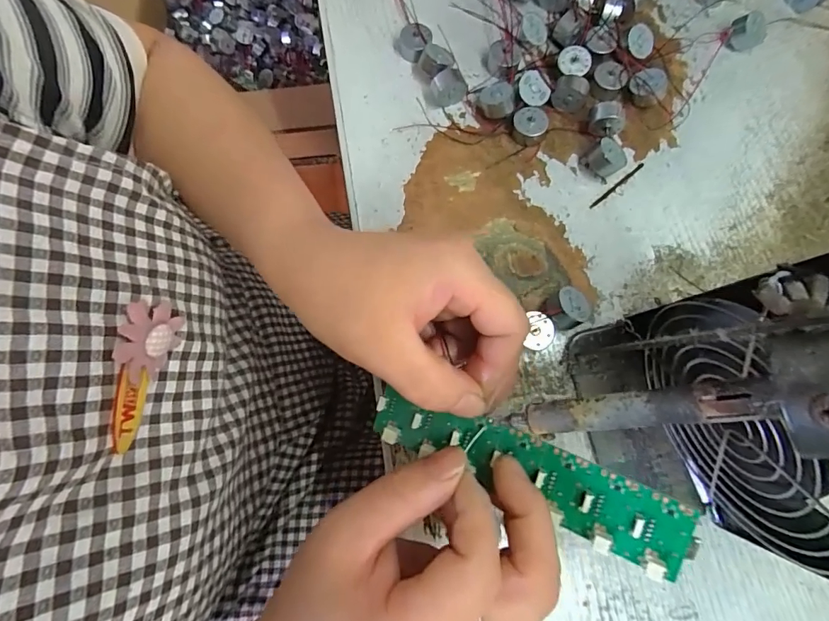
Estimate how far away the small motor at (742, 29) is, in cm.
31.7
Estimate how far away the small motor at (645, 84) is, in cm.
30.3
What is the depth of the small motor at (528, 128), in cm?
29.6
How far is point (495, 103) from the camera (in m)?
0.291
